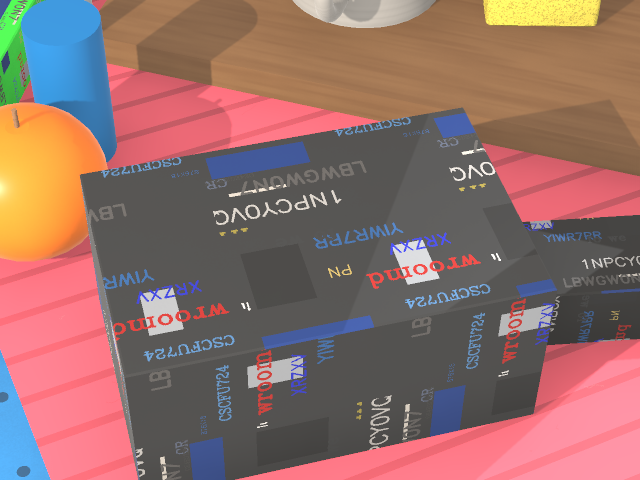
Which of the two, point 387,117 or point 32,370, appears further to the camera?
point 387,117

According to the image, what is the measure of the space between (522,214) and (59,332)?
0.238 m

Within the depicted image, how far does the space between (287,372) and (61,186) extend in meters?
0.157

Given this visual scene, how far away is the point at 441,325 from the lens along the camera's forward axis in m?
0.568

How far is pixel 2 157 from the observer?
64.6 cm

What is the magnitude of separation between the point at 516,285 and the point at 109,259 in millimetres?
166

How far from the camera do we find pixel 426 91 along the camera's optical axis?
75.8 centimetres

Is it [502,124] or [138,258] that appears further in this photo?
[502,124]

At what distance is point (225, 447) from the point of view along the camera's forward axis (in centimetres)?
58.8

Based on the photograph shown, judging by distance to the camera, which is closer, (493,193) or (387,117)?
(493,193)

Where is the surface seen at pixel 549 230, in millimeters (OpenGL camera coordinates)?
(107, 4, -662)

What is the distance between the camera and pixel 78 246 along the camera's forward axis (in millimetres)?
701

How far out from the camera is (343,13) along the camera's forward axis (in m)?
0.790

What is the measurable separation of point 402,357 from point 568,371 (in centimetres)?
11.0

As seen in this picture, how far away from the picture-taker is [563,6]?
786mm

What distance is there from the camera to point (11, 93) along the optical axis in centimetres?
76.2

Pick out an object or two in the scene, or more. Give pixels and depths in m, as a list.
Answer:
- cylinder [71,64]: 0.687 m

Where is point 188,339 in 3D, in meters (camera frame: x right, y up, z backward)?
(-0.051, -0.039, -0.551)
